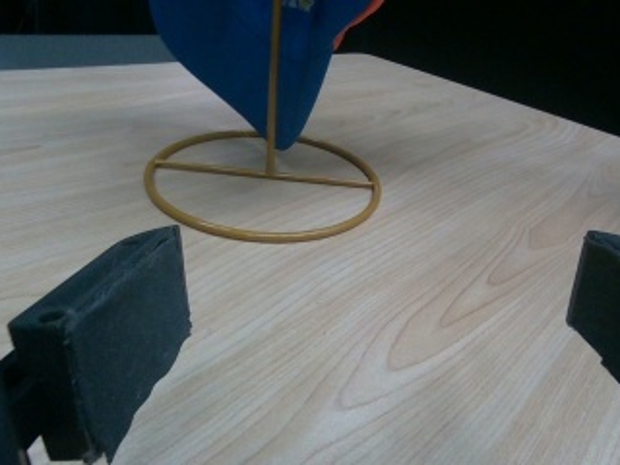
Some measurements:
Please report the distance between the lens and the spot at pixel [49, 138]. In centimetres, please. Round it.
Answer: 32 cm from the camera.
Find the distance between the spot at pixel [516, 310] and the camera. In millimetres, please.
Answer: Somewhere near 208 mm.
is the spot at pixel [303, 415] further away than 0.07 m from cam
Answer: Yep
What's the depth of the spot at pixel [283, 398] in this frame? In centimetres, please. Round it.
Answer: 15 cm or so.
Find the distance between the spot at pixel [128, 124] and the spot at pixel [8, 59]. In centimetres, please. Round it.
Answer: Straight line: 144 cm.
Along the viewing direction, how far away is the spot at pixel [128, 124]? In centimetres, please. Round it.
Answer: Close to 36 cm.
